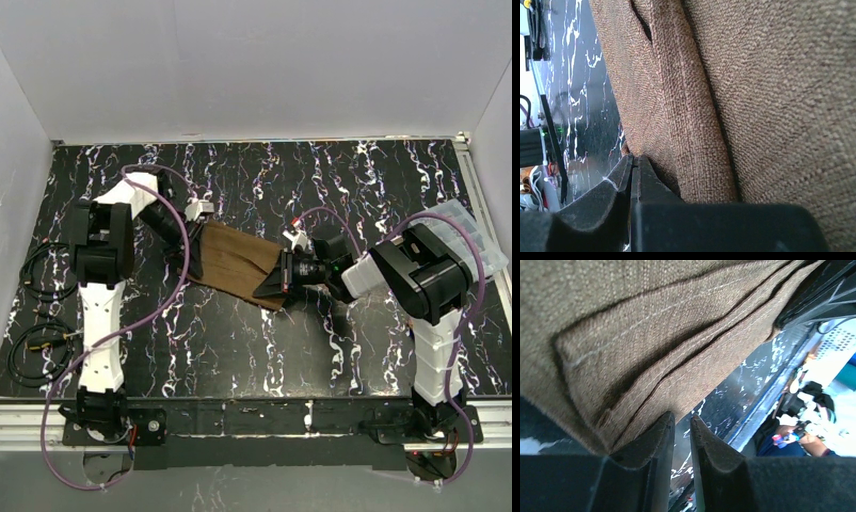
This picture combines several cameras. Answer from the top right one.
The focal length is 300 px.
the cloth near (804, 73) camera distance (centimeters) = 6.5
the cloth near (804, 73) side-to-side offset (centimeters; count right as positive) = 4.2
